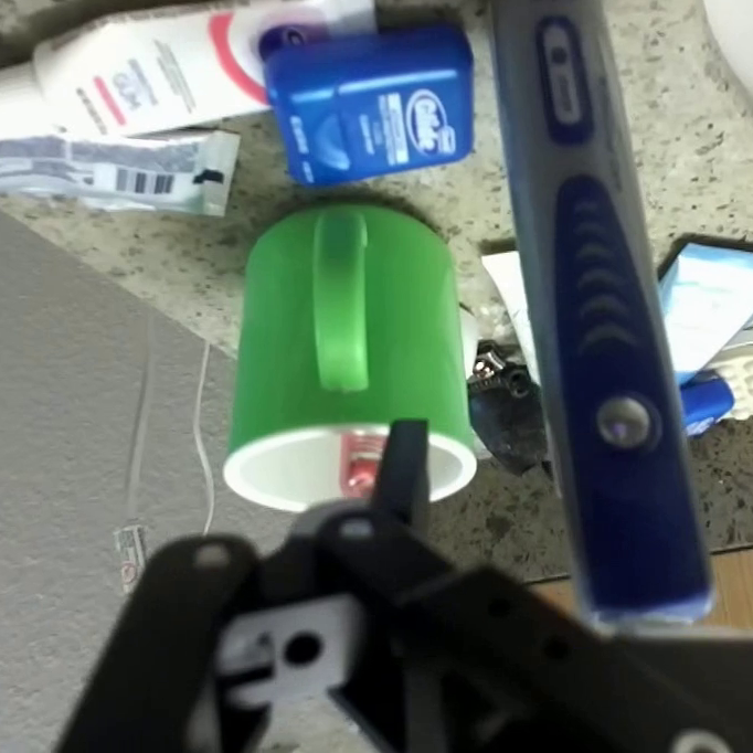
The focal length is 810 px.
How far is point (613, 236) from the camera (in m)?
0.141
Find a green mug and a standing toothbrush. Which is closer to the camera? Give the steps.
Green mug: at (346, 322), depth ≈ 20.9 cm
Standing toothbrush: at (603, 300), depth ≈ 13.6 cm
Comparison: 13.6 < 20.9
Closer to the camera: standing toothbrush
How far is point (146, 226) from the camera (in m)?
0.264
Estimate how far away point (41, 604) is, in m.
0.617
